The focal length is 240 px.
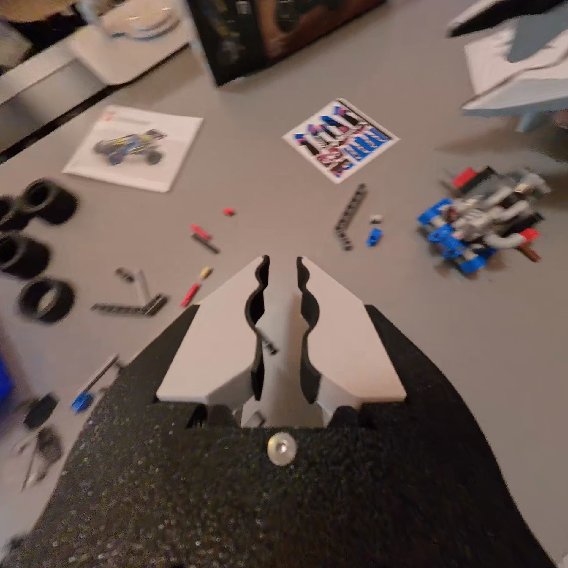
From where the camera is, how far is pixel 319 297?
100mm

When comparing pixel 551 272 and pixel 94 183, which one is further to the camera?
pixel 94 183

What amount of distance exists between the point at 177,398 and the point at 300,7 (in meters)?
0.386

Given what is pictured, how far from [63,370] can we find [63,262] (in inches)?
4.14

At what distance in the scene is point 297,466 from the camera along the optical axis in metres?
0.048

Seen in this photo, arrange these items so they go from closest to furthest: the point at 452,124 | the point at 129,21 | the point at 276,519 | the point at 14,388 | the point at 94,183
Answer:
the point at 276,519 < the point at 14,388 < the point at 452,124 < the point at 94,183 < the point at 129,21

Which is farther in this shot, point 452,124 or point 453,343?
point 452,124

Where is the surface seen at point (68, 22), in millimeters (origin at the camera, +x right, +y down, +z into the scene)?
(-1076, -1306, 1196)

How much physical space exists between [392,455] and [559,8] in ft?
0.865

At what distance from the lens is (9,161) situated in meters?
0.294

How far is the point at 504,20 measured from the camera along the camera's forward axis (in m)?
0.144

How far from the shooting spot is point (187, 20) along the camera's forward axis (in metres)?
0.236

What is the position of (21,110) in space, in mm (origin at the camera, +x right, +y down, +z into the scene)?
(-354, -234, 323)

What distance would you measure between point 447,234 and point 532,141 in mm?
150

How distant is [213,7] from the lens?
0.228 metres

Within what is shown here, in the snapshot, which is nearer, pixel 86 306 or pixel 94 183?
pixel 86 306

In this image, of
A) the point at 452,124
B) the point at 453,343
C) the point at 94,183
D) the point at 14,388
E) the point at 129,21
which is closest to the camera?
the point at 453,343

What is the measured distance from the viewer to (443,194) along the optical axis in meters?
0.213

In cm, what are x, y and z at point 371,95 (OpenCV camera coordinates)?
(9.5, -20.5, 25.9)

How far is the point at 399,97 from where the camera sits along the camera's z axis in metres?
0.254

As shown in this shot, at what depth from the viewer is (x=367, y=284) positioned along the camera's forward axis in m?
0.196

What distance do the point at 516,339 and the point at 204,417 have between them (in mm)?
216

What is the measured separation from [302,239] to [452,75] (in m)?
0.246
